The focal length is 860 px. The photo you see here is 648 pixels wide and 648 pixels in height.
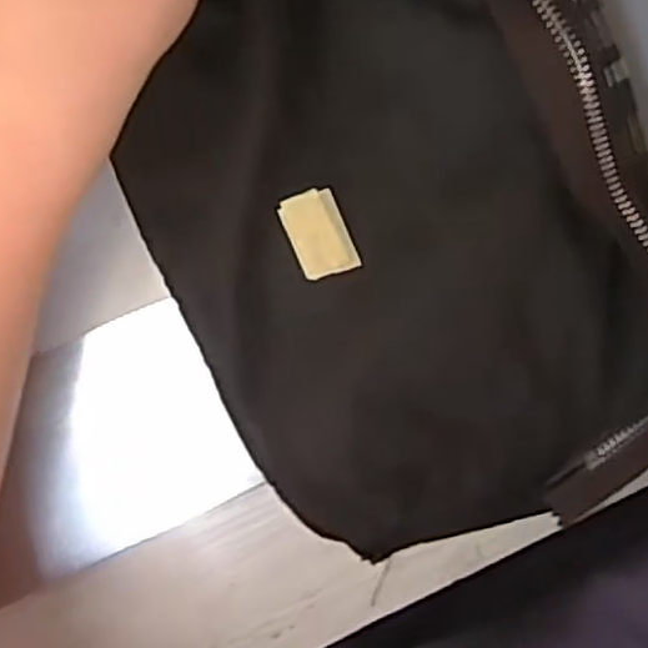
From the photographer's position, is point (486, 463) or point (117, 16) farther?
point (486, 463)

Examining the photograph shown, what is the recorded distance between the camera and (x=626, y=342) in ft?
0.934

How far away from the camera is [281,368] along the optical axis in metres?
0.287

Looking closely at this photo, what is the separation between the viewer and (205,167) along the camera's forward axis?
0.270m

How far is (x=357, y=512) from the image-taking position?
30.2 cm

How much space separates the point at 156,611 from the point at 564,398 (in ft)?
0.537

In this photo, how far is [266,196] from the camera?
0.905 ft

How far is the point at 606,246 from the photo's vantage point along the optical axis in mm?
265

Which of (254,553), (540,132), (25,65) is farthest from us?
(254,553)

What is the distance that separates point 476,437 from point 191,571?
0.113 metres

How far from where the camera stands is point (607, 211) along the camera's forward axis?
26.0 centimetres

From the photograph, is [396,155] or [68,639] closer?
[396,155]

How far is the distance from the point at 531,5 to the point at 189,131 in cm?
11.1

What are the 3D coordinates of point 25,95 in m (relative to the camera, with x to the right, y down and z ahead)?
(-0.070, -0.055, 0.209)

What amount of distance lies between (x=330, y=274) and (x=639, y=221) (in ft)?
0.334

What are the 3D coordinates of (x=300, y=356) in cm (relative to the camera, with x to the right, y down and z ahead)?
(-0.7, 0.9, 28.5)

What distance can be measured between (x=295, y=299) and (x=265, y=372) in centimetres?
2.6

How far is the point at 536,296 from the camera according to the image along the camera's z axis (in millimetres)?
276

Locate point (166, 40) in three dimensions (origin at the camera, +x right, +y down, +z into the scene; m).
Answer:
(-0.040, -0.074, 0.222)

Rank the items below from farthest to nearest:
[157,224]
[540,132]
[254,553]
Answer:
1. [254,553]
2. [157,224]
3. [540,132]

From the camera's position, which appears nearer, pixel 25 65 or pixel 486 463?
pixel 25 65

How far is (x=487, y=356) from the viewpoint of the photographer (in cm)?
28.4

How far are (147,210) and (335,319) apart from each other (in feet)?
0.223
